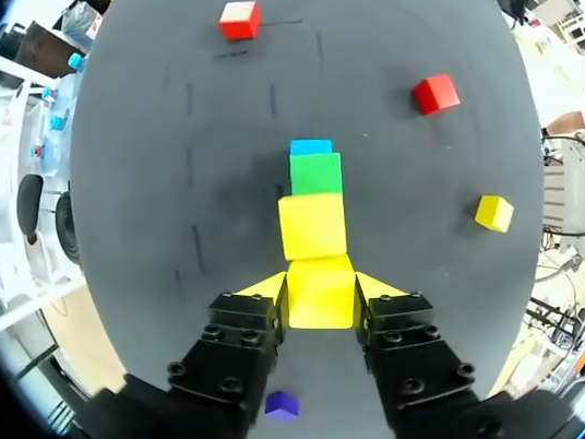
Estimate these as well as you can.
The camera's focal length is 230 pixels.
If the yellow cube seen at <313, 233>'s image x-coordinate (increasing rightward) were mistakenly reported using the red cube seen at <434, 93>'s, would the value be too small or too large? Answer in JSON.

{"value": "too large"}

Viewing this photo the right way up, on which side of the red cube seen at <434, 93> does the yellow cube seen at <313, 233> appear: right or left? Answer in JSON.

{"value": "left"}

